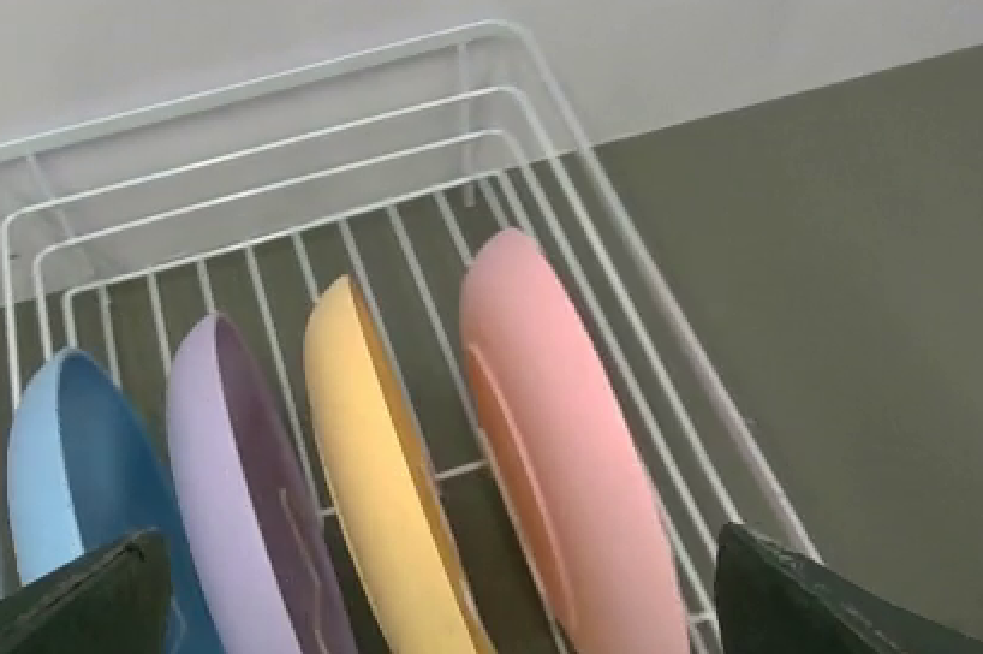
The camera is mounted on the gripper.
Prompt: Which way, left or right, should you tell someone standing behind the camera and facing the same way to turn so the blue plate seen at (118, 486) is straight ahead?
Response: left

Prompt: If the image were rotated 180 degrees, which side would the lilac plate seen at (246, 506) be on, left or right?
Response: right

